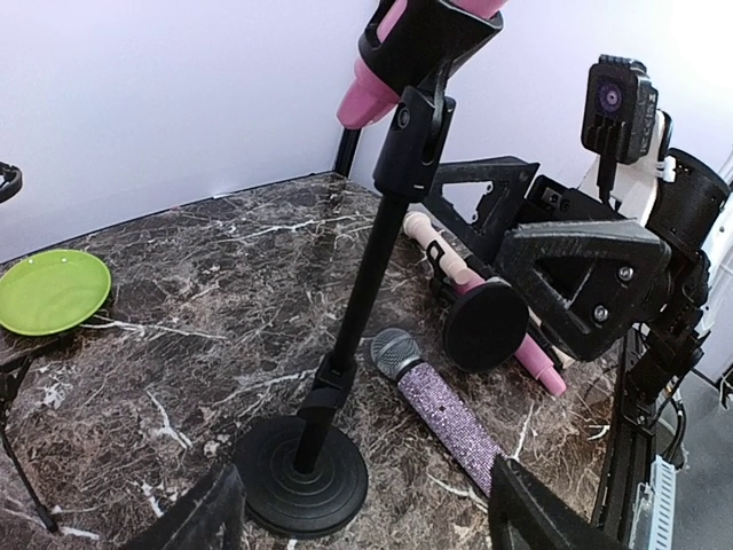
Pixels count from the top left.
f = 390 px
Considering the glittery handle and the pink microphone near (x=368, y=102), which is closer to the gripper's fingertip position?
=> The pink microphone.
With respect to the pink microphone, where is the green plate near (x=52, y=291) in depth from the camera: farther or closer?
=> Farther.
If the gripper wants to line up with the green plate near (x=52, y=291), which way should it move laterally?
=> Left.
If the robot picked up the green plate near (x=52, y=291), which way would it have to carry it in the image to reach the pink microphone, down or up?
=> Up.
